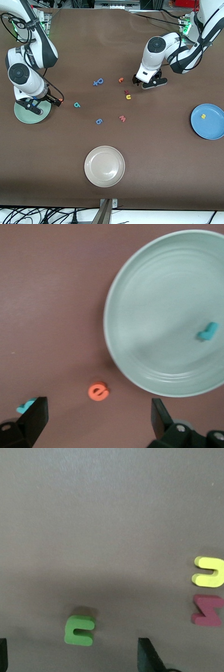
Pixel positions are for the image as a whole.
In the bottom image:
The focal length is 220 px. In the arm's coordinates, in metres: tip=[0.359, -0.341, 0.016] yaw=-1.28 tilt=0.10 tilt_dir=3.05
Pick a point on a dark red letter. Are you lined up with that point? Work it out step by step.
Dark red letter: pixel (208, 610)
Where the gripper would land: (75, 630)
Error right in the picture ≈ 0.108 m
Error up in the picture ≈ 0.017 m
Picture right, in the arm's axes = (cos(yaw), sin(yaw)) = (cos(-1.28), sin(-1.28)) = (0.287, -0.958)
Picture up, in the arm's axes = (-sin(yaw), cos(yaw)) = (0.958, 0.287)
Move = error right × picture right + error up × picture up = 0.108 × (0.287, -0.958) + 0.017 × (0.958, 0.287) = (0.047, -0.099) m
Target = tip + move = (0.359, -0.341) + (0.047, -0.099) = (0.406, -0.440) m
Length of the move = √(0.047² + (-0.099)²) = 0.110 m
Lined up (within 0.02 m)? 0.110 ≥ 0.02, so no
